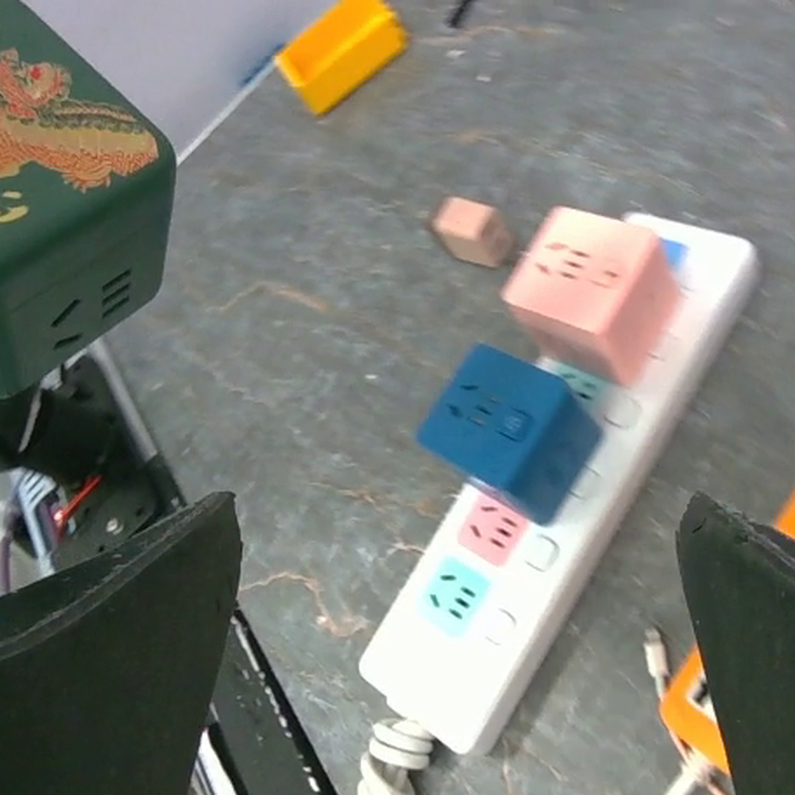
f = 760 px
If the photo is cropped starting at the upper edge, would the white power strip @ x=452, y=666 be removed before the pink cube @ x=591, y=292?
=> no
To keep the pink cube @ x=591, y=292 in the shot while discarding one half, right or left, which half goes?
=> left
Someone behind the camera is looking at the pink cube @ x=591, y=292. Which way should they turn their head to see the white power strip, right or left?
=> left
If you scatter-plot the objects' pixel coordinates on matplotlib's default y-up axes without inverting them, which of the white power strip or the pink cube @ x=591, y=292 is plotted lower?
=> the pink cube
